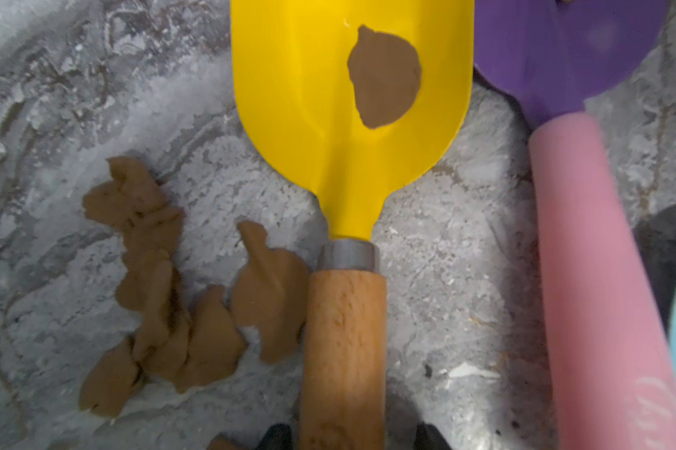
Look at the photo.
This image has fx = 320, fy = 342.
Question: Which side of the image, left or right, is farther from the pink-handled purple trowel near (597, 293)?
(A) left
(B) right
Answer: (A)

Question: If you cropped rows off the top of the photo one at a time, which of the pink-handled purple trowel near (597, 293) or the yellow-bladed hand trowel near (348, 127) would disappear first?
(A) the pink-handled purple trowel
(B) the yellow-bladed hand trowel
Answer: (B)

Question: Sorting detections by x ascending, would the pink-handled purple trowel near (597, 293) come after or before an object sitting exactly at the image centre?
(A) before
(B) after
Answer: (B)

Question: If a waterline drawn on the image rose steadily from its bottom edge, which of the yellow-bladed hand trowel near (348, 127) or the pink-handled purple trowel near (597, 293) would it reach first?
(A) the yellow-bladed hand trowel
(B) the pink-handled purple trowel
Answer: (B)

